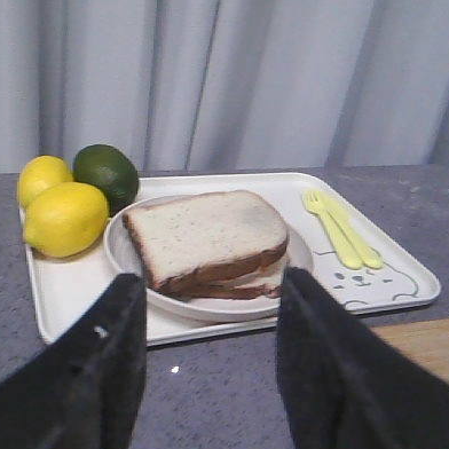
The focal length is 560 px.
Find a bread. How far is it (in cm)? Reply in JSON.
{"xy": [195, 241], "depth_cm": 48.8}
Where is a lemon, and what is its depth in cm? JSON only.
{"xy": [65, 218], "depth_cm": 49.3}
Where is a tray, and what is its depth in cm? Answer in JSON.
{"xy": [65, 285], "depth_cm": 48.2}
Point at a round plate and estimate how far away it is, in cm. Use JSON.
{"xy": [213, 309], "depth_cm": 43.9}
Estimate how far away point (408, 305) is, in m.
0.52
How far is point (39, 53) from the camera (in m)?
0.63
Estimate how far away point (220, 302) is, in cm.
47.6
